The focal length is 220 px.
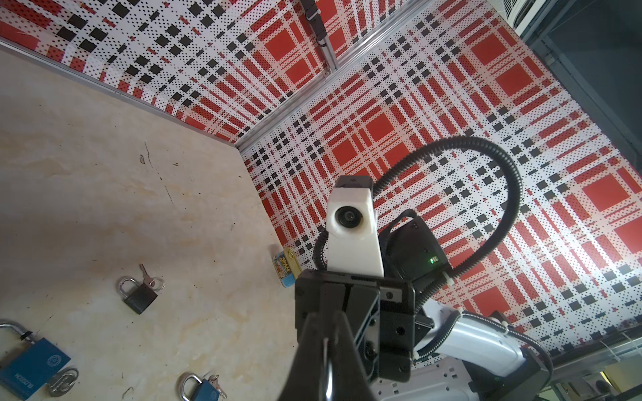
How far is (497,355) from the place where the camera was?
1.062 feet

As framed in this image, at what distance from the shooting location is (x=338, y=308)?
0.163m

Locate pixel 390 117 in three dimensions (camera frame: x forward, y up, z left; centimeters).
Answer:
(75.3, 25.2, -21.4)

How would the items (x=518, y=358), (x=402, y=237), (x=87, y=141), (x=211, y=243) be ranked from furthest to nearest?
1. (x=211, y=243)
2. (x=87, y=141)
3. (x=518, y=358)
4. (x=402, y=237)

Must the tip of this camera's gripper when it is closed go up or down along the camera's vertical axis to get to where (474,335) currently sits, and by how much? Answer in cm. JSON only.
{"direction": "down", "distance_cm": 12.9}

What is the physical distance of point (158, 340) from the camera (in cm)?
32.8

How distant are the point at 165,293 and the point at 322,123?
65.6 centimetres

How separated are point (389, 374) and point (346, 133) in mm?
709

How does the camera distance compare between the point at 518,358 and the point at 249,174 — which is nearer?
the point at 518,358

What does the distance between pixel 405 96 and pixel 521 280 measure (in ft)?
1.994

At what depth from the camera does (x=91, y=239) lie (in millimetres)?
320

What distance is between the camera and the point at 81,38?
431mm

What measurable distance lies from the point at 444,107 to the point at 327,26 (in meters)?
0.420

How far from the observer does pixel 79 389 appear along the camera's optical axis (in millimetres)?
242

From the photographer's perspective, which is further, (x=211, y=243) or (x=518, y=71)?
(x=518, y=71)

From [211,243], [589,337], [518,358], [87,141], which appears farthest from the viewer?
[589,337]

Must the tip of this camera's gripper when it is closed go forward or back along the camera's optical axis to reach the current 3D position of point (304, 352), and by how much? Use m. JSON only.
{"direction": "back", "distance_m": 0.023}

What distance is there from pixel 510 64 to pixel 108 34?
99.3 centimetres

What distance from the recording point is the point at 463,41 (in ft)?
2.293

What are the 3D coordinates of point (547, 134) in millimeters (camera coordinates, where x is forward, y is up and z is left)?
(622, 165, -610)

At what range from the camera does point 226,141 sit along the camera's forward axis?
2.713ft

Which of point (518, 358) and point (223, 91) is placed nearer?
point (518, 358)

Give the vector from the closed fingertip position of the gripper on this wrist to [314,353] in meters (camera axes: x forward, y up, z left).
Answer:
(-0.024, 0.006, 0.003)

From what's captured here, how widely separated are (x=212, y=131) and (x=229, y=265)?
0.468 m

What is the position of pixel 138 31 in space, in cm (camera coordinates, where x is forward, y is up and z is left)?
(46.3, 32.1, 38.4)

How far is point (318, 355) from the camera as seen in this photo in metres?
0.070

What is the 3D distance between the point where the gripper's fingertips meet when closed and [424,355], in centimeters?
25.4
